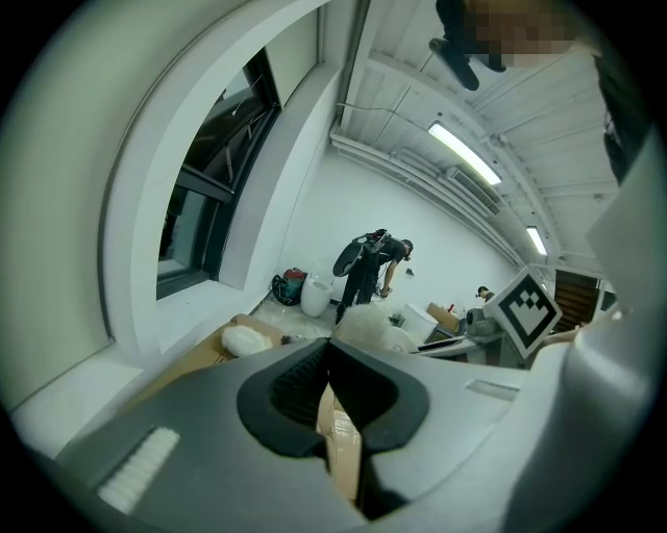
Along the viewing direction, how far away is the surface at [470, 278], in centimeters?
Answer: 306 centimeters
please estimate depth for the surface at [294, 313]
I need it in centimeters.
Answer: 203 centimeters
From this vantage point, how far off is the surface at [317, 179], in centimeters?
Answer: 242 centimeters
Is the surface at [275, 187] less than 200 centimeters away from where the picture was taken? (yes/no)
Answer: yes
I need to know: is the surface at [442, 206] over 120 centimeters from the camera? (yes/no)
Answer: yes
